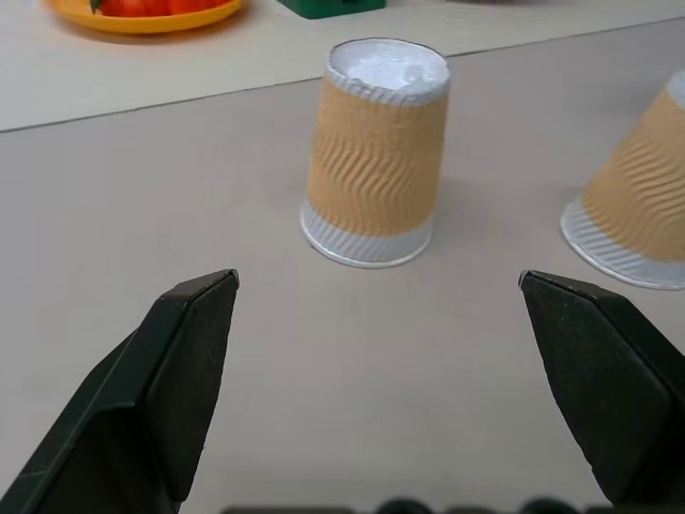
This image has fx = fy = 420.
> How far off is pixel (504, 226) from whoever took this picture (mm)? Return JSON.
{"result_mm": 227}
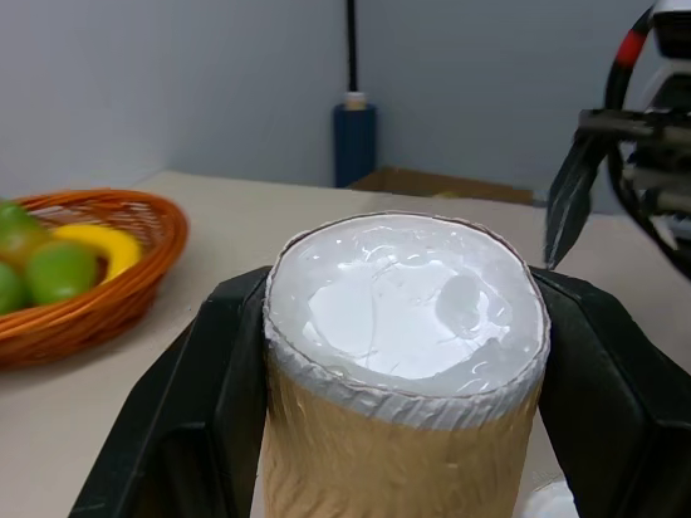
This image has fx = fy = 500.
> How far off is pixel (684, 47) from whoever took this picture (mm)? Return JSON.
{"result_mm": 176}
